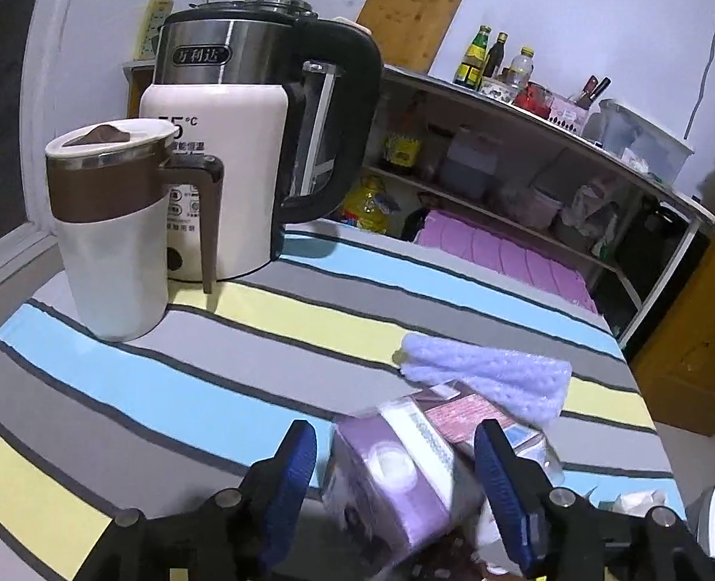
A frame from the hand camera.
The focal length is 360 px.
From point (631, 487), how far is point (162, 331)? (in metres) Close to 0.372 metres.
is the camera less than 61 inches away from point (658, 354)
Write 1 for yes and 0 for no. 1
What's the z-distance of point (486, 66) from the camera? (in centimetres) That's 95.8 centimetres.
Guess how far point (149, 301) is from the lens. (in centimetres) 21.8 centimetres or so.
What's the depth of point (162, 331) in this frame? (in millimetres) The depth is 231 millimetres.
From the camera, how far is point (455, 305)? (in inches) It's about 13.2 inches away.
